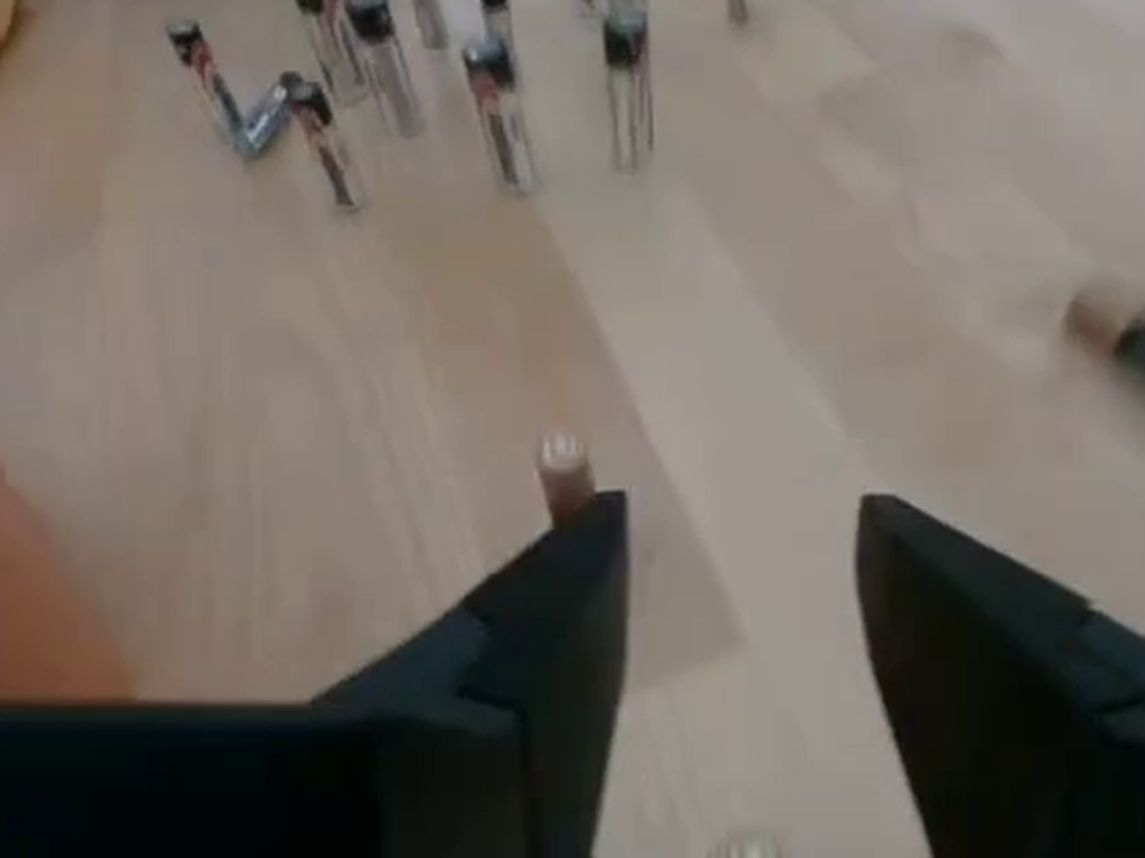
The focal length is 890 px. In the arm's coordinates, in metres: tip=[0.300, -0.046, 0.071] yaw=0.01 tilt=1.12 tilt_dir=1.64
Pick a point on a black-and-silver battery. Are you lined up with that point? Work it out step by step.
Black-and-silver battery: pixel (367, 6)
Going straight down, the gripper lands at: (773, 767)
Offset right in the image: about -0.113 m
Offset up in the image: about 0.221 m
Image right, in the arm's axes = (cos(yaw), sin(yaw)) = (cos(0.01), sin(0.01)) = (1.000, 0.010)
Image up, in the arm's axes = (-sin(yaw), cos(yaw)) = (-0.010, 1.000)
Move = offset right * image right + offset up * image up = -0.113 * (1.000, 0.010) + 0.221 * (-0.010, 1.000) = (-0.115, 0.220) m
Goal = tip + move = (0.300, -0.046) + (-0.115, 0.220) = (0.185, 0.174) m
Distance to move = sqrt((-0.115)^2 + 0.220^2) = 0.248 m
Lined up (within 0.02 m)? 0.248 >= 0.02, so no
